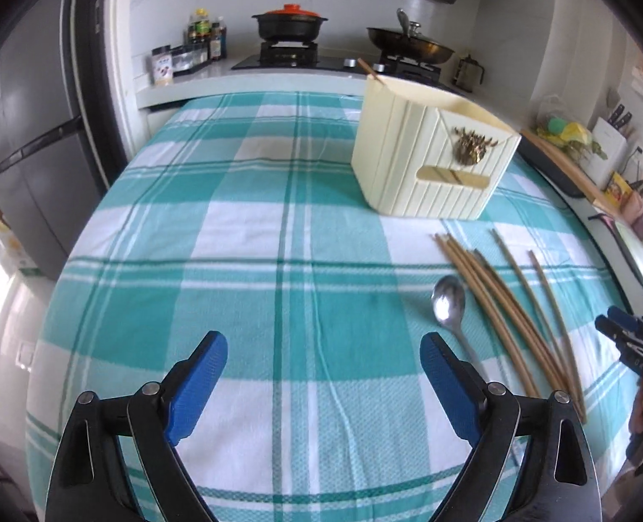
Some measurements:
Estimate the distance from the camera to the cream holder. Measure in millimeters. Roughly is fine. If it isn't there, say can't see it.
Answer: 209 mm
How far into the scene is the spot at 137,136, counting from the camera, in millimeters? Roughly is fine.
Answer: 490 mm
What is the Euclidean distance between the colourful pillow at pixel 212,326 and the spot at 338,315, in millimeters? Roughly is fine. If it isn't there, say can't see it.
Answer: can't see it
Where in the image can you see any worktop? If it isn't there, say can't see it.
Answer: 249,246
